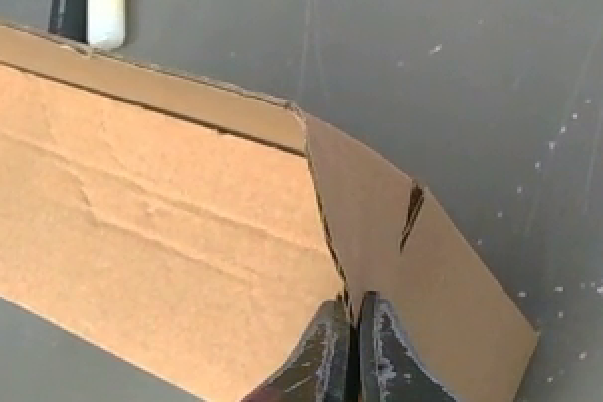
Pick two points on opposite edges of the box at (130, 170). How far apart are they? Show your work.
Physical size ≈ 6.8 cm
Opposite edges: (56, 322), (178, 74)
Size in the image = √((178 − 56)² + (322 − 74)²) = 276 px
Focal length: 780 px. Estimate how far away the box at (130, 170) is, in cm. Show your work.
Distance = focal length × physical size / size in the image = 780 × 6.8 / 276 = 19.2 cm
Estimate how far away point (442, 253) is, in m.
0.207
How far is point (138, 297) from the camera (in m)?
0.186
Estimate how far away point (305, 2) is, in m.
0.422
